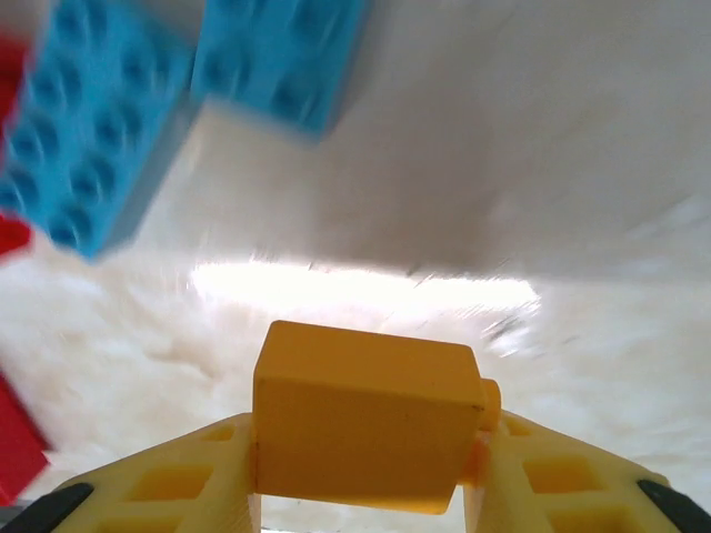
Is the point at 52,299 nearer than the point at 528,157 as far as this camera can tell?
No

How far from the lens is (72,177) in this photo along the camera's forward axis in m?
0.107

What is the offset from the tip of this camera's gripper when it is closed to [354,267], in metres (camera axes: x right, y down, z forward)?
(-0.001, -0.037, 0.038)

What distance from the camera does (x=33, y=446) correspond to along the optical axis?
173 mm

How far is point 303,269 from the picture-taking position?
0.134m

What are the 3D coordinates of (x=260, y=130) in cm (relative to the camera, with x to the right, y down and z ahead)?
(-2.6, -3.8, 11.9)

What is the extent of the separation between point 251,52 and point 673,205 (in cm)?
11.2

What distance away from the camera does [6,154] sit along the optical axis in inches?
4.16

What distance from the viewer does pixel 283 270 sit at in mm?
135

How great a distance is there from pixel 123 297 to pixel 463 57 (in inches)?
5.02

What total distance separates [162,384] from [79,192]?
0.079 metres

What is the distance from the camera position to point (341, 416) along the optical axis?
0.077m

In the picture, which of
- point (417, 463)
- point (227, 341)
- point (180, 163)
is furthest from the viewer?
point (227, 341)

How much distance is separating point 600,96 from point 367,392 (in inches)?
3.60

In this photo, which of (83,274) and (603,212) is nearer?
(603,212)

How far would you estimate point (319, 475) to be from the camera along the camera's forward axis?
0.082 m

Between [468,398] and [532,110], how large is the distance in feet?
0.245

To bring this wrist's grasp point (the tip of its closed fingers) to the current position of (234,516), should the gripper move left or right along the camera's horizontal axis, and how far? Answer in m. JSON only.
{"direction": "left", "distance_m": 0.017}

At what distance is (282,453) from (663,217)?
4.44 inches

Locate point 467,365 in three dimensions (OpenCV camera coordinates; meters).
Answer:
(0.022, 0.018, 0.085)

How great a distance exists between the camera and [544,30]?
0.335 feet

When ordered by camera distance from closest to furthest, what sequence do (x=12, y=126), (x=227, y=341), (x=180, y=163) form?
(x=12, y=126), (x=180, y=163), (x=227, y=341)

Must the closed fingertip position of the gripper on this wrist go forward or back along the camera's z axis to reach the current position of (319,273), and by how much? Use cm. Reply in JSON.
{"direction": "forward", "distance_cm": 4.1}

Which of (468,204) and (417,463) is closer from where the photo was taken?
(417,463)

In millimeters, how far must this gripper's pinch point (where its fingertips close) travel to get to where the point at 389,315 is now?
50

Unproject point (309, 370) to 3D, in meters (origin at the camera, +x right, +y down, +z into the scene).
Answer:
(-0.008, 0.017, 0.077)

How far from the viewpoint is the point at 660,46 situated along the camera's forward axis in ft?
0.330
